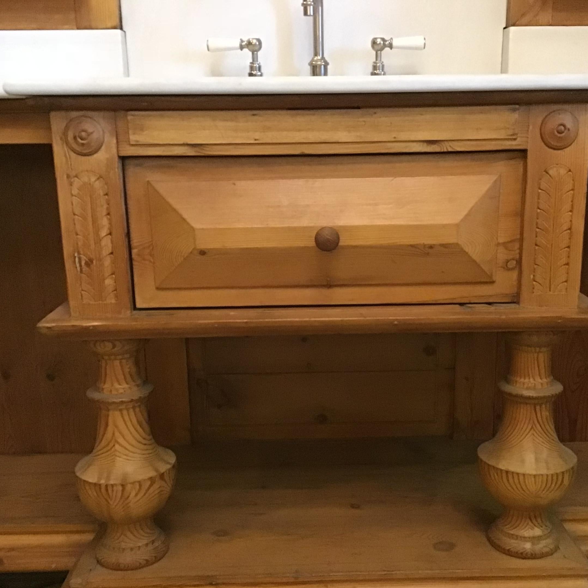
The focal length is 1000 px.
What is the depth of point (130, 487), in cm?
149.3
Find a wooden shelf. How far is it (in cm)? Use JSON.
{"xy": [322, 318], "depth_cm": 142.0}
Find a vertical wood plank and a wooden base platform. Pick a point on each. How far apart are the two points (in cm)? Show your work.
Vertical wood plank: pixel (91, 213), depth ≈ 139.9 cm
Wooden base platform: pixel (329, 555), depth ≈ 158.9 cm
Offset in the image plane ≈ 61.5 cm
Depth offset = 158.9 − 139.9 = 19.0 cm
Total distance = √(offset in the image plane² + depth offset²) = √(61.5² + 19.0²) = 64.4 cm
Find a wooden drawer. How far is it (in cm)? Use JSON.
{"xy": [312, 195], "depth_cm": 141.6}
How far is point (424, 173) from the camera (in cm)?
141.9
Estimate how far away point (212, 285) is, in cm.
143.6
